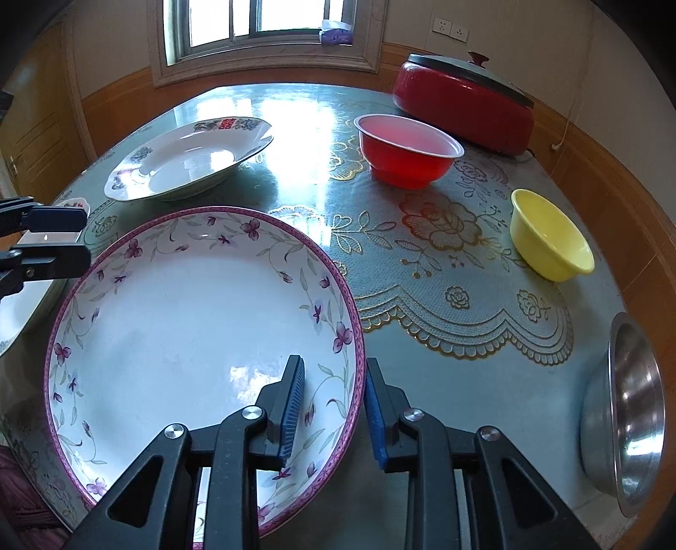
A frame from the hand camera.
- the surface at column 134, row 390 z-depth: 114 mm
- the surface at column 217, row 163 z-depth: 243 mm
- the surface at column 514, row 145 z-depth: 351 mm
